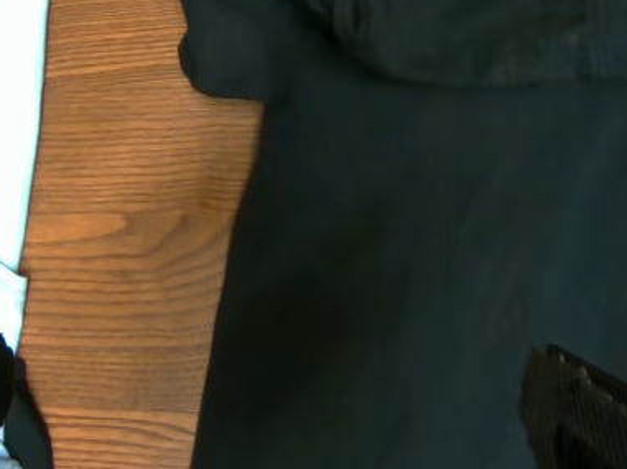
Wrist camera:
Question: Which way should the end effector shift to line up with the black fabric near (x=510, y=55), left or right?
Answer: right

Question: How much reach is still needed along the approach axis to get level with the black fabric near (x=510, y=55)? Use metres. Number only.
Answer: 0.221

